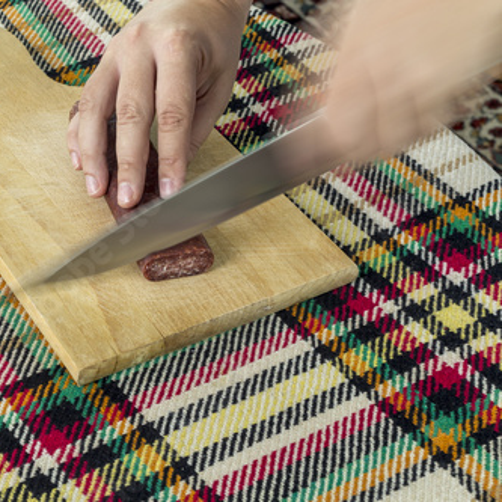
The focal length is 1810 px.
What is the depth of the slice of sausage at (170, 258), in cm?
106.8
